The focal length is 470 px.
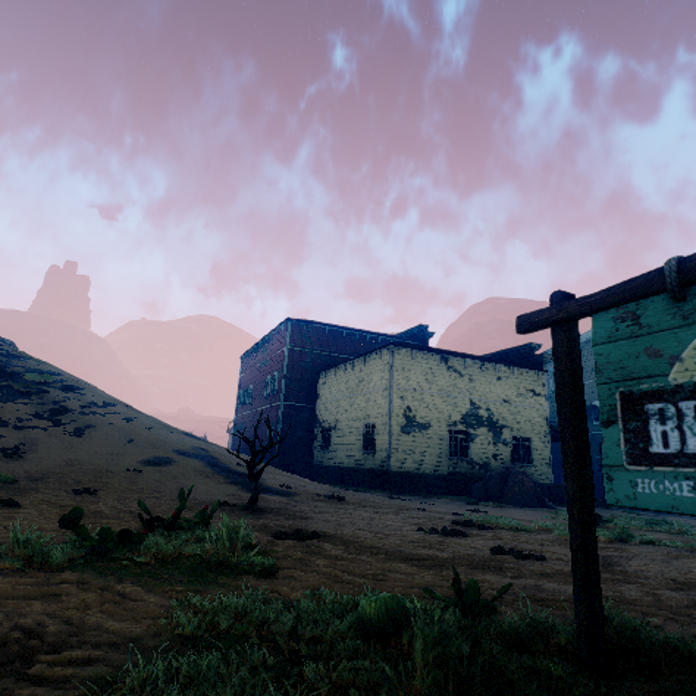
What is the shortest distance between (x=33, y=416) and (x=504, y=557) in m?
15.4

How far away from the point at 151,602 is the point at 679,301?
148 inches

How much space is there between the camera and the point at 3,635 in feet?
7.94

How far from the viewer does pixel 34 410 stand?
15.7 metres

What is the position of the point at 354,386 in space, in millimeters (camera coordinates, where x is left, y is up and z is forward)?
(-265, -2215, 27392)

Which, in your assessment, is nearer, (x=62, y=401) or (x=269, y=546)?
(x=269, y=546)

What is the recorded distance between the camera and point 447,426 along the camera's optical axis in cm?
2457

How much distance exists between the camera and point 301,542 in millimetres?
6217

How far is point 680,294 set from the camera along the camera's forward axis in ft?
8.51

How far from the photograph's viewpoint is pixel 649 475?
265 centimetres

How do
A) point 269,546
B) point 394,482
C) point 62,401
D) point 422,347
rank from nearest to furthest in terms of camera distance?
point 269,546, point 62,401, point 394,482, point 422,347

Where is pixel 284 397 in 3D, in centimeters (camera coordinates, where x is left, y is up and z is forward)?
(464, -345, 3311)

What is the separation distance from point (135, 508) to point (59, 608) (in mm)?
5698

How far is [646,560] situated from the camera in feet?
25.1

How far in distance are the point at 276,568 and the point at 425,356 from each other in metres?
20.8

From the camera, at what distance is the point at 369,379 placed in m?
25.8

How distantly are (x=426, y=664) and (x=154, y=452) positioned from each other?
14775 millimetres

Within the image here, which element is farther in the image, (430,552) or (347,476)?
(347,476)

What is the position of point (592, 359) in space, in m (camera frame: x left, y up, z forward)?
(-19.22, -0.80, 39.30)

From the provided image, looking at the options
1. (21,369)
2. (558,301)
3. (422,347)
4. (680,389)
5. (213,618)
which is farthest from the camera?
(422,347)

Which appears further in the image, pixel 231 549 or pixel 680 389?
pixel 231 549

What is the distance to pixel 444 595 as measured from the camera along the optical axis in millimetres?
4322

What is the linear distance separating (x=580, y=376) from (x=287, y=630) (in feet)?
8.06
